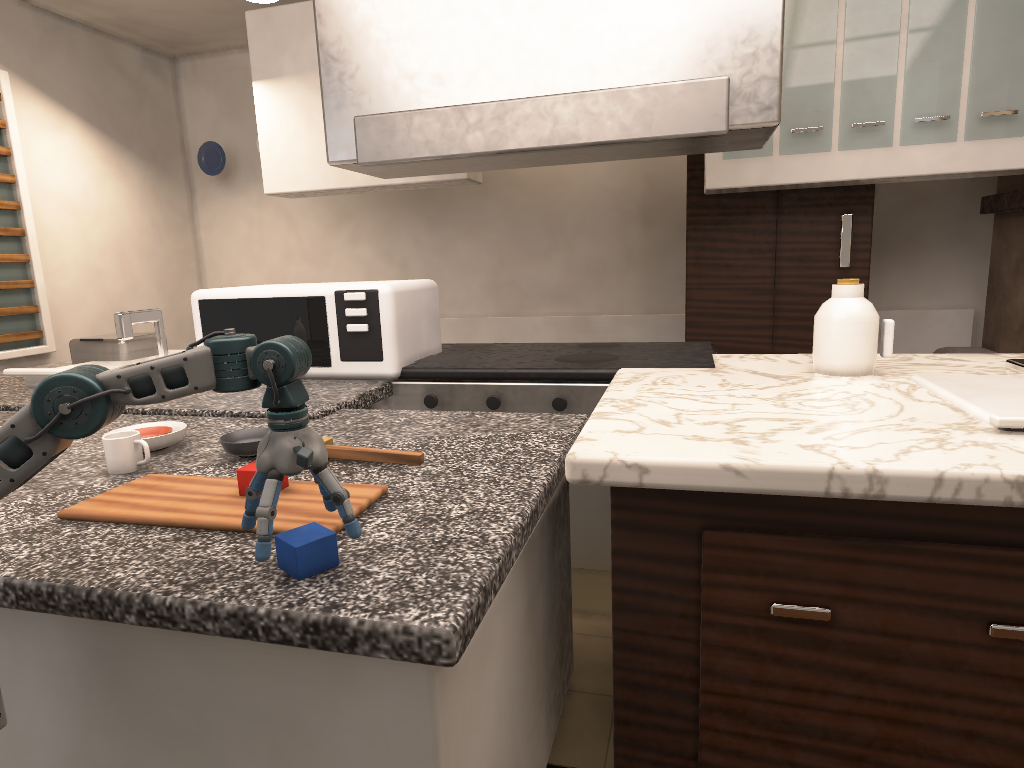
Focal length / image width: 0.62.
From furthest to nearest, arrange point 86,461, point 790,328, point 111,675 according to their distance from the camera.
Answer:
point 790,328, point 86,461, point 111,675

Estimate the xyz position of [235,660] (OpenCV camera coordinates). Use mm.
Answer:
(-434, 434, 1009)

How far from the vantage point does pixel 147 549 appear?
3.643 feet

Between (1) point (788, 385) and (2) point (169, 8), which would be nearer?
(1) point (788, 385)

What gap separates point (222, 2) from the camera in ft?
13.797

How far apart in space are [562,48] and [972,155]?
2.179 metres

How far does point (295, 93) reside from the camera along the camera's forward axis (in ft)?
13.082

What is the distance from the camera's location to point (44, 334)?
4153 mm

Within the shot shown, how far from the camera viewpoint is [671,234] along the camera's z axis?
177.21 inches

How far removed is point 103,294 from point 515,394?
377.0 cm

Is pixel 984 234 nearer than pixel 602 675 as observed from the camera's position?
No

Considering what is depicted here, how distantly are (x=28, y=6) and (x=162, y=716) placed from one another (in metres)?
4.903

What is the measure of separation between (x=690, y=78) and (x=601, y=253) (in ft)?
7.586

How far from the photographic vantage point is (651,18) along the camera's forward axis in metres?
2.340

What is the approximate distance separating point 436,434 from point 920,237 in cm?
381.2

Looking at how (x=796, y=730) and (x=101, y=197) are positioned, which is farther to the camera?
(x=101, y=197)

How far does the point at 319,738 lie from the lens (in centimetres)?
99.5

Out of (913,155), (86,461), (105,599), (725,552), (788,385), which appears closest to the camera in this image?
(105,599)

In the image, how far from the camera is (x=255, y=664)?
3.281ft

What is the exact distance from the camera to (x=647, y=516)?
4.673 feet

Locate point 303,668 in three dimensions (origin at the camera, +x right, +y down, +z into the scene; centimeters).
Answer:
(-31.6, 43.2, 97.7)

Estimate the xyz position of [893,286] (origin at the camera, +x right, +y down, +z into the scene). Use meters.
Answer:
(2.493, -0.637, 4.206)

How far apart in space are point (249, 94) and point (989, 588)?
5606 mm
